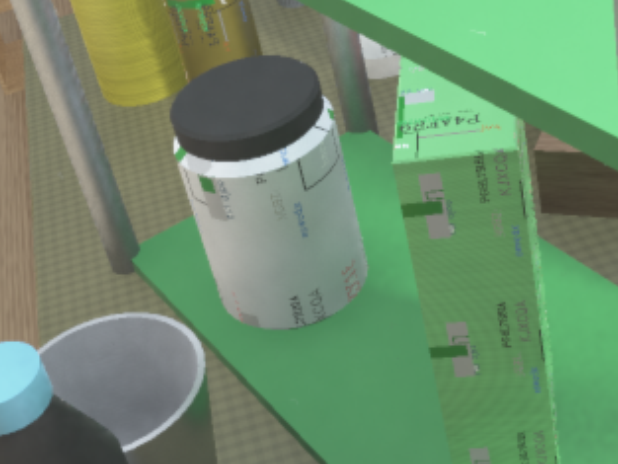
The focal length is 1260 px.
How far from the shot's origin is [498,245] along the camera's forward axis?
0.437 m

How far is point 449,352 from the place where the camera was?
470 millimetres

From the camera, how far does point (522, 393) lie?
47.9cm

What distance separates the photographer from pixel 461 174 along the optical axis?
420 mm

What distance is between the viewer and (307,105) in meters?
0.568

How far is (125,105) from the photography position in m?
0.862

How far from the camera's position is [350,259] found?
62.0 centimetres

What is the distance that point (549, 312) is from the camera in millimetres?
603

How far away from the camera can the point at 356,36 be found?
28.51 inches
